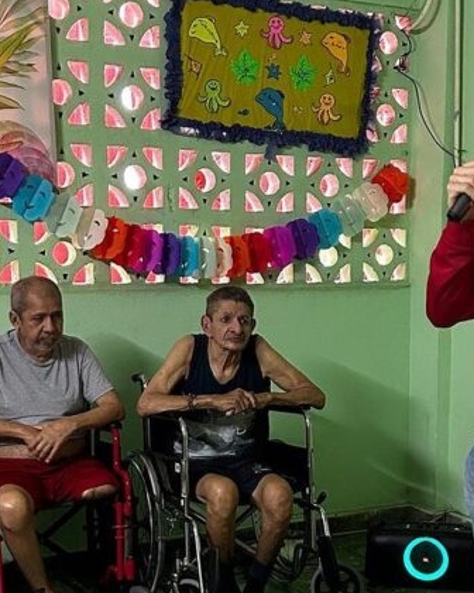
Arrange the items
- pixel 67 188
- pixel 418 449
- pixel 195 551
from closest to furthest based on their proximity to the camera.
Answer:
1. pixel 195 551
2. pixel 67 188
3. pixel 418 449

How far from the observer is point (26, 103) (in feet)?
13.4

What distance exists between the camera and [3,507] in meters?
3.28

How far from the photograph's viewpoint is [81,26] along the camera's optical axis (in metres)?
4.17

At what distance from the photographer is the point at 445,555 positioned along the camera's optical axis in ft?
13.0

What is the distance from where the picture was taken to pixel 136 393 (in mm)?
4327

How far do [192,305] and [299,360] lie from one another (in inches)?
22.7

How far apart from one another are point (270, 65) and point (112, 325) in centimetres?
127

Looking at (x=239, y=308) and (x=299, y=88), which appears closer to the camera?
(x=239, y=308)

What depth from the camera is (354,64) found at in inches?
186

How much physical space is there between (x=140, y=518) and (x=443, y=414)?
5.08 feet

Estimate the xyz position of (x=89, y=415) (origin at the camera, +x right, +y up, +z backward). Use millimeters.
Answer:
(-495, -402, -3620)

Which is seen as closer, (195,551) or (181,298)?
(195,551)

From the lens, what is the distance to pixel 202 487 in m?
3.59

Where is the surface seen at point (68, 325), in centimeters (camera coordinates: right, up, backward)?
(-65, -11, -420)

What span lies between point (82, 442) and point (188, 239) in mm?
1054

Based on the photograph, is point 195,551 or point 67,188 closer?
point 195,551

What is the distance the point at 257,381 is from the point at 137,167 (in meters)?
1.02

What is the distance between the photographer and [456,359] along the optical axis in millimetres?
4850

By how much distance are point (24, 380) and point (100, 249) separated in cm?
72

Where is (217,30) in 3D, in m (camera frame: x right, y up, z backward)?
(-0.08, 1.07, -4.40)

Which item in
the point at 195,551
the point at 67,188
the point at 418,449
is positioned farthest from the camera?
the point at 418,449

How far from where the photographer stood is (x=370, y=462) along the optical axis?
4.87m
